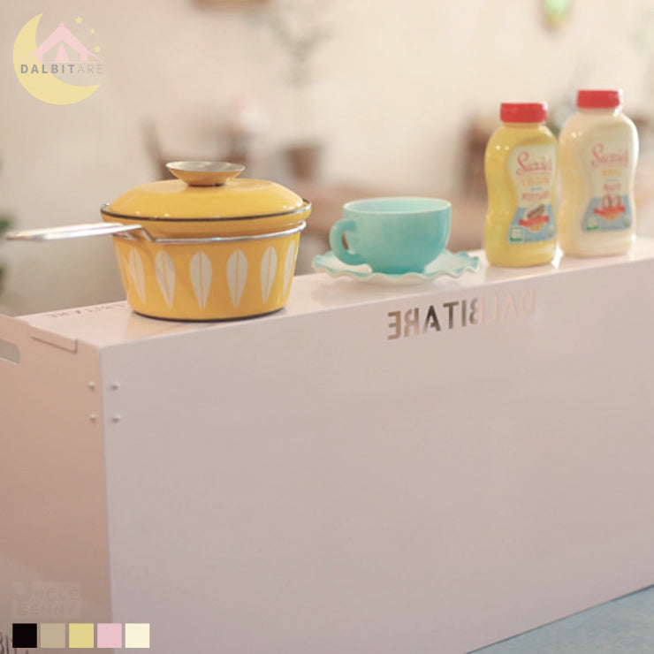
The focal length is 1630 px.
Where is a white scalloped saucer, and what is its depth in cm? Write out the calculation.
Position in the image: (429, 272)
Edges: (315, 269), (477, 267)
Apparent size = sqrt((477 - 315)^2 + (269 - 267)^2) = 162 px
Physical size: about 15.9 cm
Depth = focal length * physical size / apparent size = 1630 * 15.9 / 162 = 160.0 cm
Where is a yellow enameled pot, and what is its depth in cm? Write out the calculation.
Position in the image: (201, 241)
Edges: (10, 236), (296, 244)
Apparent size = sqrt((296 - 10)^2 + (244 - 236)^2) = 286 px
Physical size: about 25.0 cm
Depth = focal length * physical size / apparent size = 1630 * 25.0 / 286 = 142.5 cm
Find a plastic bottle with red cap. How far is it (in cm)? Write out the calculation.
Position in the image: (597, 178)
Edges: (594, 255), (601, 91)
Apparent size = sqrt((601 - 594)^2 + (255 - 91)^2) = 164 px
Physical size: about 16.9 cm
Depth = focal length * physical size / apparent size = 1630 * 16.9 / 164 = 168.0 cm
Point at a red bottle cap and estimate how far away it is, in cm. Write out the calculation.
Position in the image: (523, 112)
Edges: (499, 112), (546, 112)
Apparent size = 546 - 499 = 47 px
Physical size: about 4.6 cm
Depth = focal length * physical size / apparent size = 1630 * 4.6 / 47 = 159.5 cm
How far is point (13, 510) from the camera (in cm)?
148.4
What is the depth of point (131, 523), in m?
1.38
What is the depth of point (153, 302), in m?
1.44
